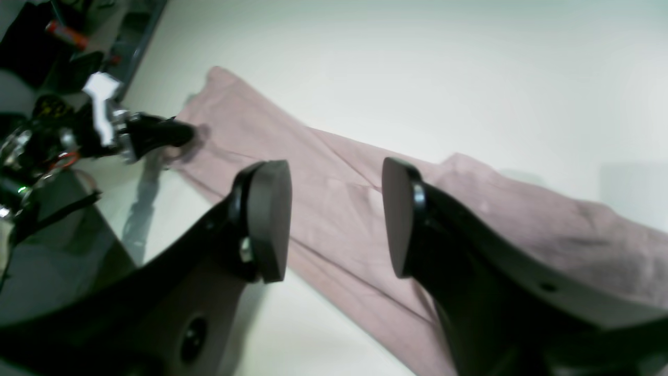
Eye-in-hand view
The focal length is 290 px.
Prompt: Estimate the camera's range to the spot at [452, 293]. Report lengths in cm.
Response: 7.6 centimetres

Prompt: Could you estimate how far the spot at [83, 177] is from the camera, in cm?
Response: 55.9 centimetres

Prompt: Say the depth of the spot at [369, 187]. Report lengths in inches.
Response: 11.4 inches

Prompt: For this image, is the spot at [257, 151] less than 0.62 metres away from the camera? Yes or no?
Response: Yes

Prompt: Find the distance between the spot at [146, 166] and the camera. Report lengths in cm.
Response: 47.2 centimetres

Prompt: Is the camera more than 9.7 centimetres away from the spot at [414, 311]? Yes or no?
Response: Yes

